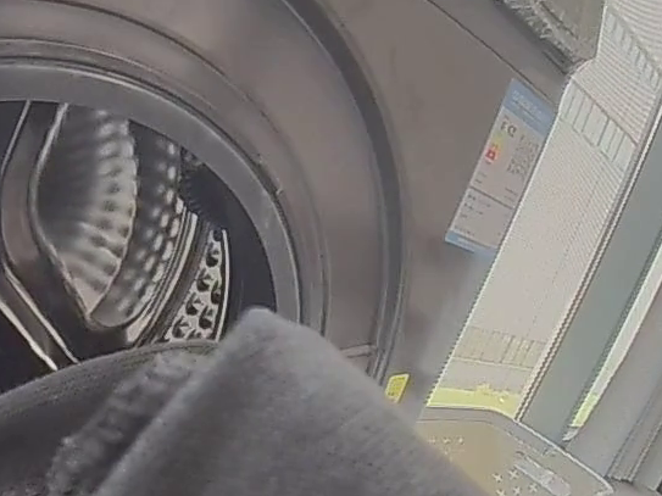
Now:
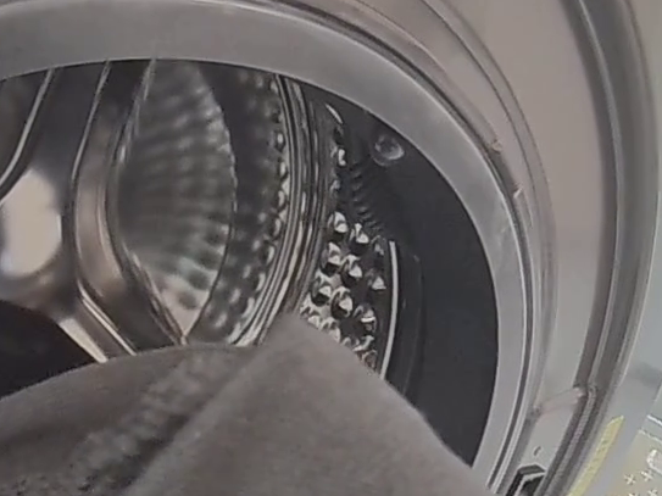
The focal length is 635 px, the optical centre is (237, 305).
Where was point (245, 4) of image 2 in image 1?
[89, 73]
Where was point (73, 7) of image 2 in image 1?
out of view
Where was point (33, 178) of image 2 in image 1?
out of view
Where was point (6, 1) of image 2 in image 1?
out of view
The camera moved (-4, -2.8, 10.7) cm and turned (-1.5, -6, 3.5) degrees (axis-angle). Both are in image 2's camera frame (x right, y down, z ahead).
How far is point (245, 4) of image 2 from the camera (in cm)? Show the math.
Match in image 1: (89, 73)
Lens distortion: too large to triangulate
Estimated depth ≈ 12.9 cm
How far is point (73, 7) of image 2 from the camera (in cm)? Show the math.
Match in image 1: out of view, so can't triangulate
Estimated depth ≈ 11.4 cm
